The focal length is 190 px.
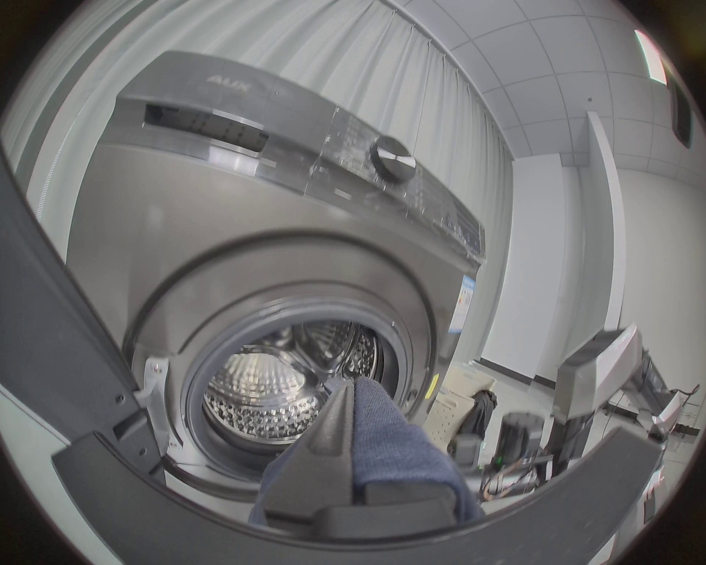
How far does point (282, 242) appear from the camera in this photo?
170mm

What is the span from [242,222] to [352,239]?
0.108 meters

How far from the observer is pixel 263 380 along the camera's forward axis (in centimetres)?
46.6

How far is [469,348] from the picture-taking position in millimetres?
1886

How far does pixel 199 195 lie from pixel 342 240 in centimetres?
13.9

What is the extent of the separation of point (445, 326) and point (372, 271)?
19.6cm

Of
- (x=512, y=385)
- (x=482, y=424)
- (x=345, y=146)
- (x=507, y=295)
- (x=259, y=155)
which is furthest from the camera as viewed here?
(x=507, y=295)

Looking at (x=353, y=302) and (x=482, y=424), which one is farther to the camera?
(x=482, y=424)

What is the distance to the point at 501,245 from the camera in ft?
6.158

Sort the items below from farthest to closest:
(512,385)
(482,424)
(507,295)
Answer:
(507,295) > (512,385) > (482,424)

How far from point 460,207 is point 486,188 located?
72.45 inches

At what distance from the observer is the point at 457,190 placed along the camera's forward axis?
1253 millimetres

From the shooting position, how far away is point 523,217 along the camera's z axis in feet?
6.158

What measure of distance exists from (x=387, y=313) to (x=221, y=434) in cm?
31.4

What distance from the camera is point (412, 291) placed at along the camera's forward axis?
269 mm

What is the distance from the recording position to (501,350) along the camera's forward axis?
1.879 m

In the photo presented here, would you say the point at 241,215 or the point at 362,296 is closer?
the point at 241,215

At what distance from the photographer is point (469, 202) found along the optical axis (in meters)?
1.366

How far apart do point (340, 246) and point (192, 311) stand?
6.21 inches

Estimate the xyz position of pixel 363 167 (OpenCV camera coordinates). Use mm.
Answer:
(10, -117, 179)

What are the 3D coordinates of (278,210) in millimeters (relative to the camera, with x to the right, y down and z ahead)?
(-65, -62, 153)

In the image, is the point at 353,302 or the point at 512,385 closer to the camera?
the point at 353,302

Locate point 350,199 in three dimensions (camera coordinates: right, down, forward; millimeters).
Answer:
(-3, -83, 184)
